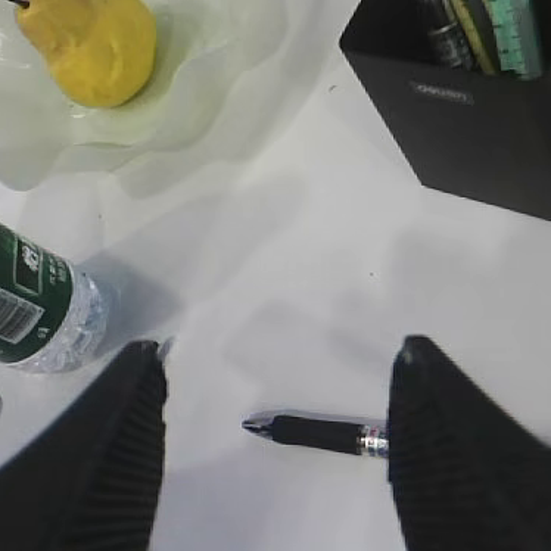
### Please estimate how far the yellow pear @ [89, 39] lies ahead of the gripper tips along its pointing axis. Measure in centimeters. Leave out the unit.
31.6

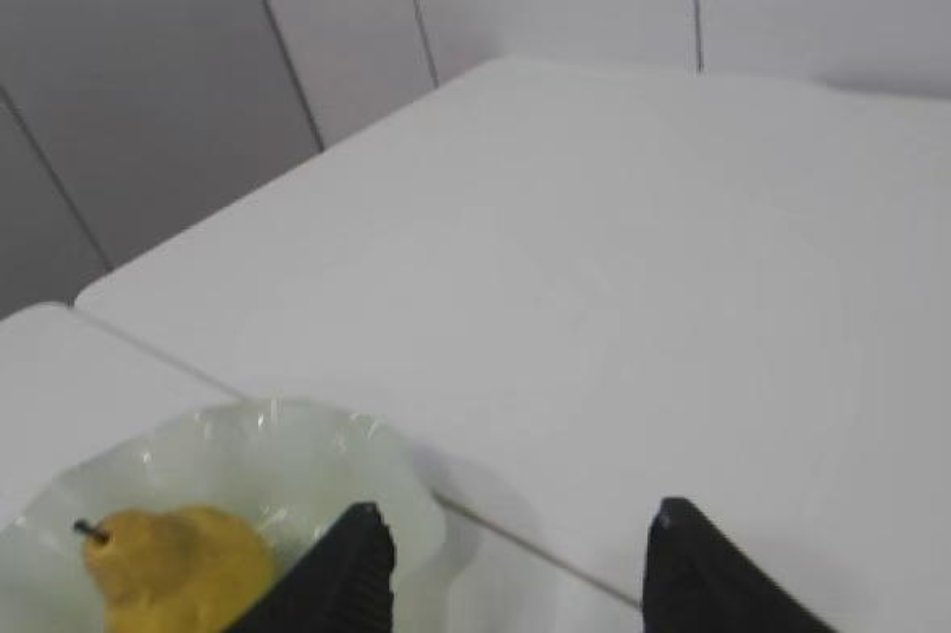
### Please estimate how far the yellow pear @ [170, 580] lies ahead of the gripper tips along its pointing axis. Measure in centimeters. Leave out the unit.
16.4

